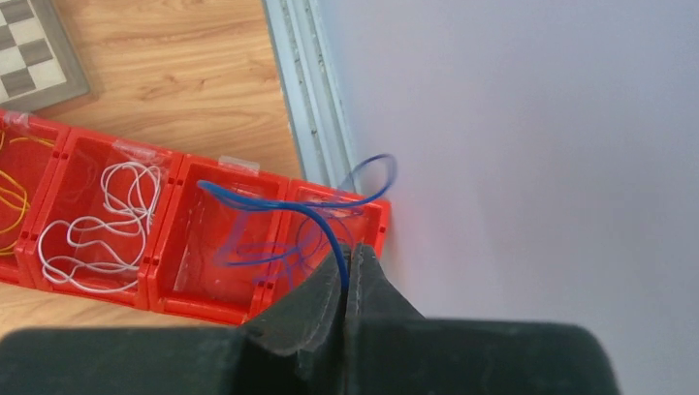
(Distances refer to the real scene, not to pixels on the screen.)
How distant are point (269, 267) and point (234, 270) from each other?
0.087 meters

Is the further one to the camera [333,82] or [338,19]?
[333,82]

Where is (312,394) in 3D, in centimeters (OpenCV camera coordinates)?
(-0.5, 2.9, 6.1)

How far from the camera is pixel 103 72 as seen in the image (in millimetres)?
553

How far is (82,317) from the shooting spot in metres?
0.494

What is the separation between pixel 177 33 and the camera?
1.900 feet

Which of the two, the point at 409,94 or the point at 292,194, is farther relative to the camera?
the point at 292,194

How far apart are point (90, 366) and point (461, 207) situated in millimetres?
318

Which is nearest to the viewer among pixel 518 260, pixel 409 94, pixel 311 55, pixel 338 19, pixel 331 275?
pixel 331 275

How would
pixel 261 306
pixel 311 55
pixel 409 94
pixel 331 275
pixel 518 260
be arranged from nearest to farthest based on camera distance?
pixel 331 275 → pixel 518 260 → pixel 409 94 → pixel 261 306 → pixel 311 55

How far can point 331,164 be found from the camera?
600 millimetres

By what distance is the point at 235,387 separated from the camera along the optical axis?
0.037 meters

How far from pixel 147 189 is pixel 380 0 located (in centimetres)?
35.6

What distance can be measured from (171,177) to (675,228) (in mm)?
446

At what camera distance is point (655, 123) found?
17.1cm

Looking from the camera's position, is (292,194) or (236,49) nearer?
(292,194)

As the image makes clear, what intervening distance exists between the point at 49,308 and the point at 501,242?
509mm

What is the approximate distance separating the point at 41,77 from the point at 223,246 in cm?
29.9

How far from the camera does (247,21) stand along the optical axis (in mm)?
598

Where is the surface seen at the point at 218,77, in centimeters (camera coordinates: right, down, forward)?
(-17.8, -16.3, 57.5)

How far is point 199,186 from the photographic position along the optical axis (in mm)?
498

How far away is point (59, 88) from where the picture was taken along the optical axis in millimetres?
518

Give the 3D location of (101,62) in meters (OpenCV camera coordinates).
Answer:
(-0.324, -0.177, 0.555)
